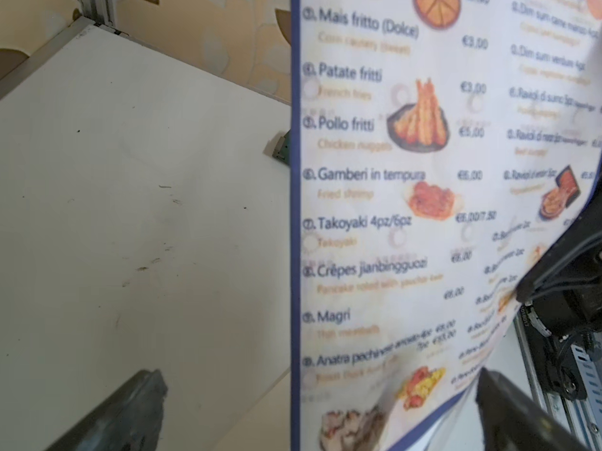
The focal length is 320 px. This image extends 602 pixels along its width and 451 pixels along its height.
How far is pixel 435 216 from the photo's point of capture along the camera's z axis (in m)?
0.10

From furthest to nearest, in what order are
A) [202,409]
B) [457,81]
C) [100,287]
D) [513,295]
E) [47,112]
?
1. [47,112]
2. [100,287]
3. [202,409]
4. [513,295]
5. [457,81]

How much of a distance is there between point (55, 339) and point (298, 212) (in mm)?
303

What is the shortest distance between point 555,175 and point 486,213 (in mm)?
43

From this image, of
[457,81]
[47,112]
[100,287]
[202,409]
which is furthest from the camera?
[47,112]

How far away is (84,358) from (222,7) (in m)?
0.49

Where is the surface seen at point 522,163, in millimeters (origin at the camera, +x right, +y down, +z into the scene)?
(81, -21, 112)

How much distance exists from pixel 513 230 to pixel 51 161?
0.43 m

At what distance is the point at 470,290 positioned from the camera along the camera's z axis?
0.393 ft

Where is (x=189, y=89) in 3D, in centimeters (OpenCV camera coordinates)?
(-16.5, -19.1, 47.7)

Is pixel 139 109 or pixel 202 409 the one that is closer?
pixel 202 409

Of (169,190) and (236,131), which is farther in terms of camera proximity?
(236,131)

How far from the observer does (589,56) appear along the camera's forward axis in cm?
11.1

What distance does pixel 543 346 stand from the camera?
435mm

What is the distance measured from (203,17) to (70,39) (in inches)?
7.56

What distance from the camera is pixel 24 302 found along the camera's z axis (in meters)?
0.29

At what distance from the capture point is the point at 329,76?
2.93 inches

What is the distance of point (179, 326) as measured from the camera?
320mm

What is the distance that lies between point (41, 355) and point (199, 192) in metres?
0.20

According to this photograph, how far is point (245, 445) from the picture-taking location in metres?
0.29

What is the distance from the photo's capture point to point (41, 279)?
0.30m

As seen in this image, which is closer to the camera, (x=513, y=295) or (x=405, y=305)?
(x=405, y=305)

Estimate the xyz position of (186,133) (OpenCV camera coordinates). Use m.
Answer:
(-0.153, -0.118, 0.436)
